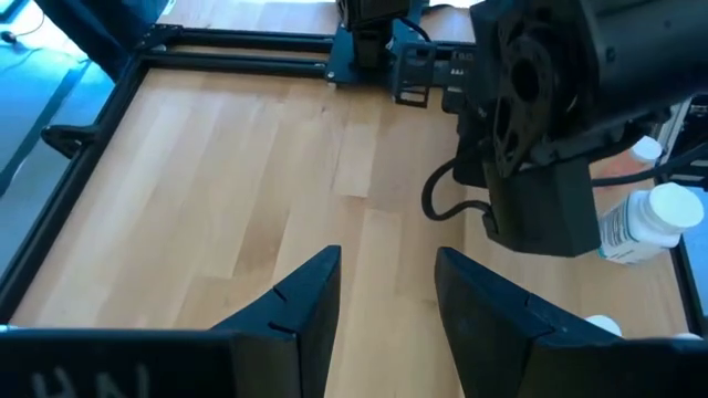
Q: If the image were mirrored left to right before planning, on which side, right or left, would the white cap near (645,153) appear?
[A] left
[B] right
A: A
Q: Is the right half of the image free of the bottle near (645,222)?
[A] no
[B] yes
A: A
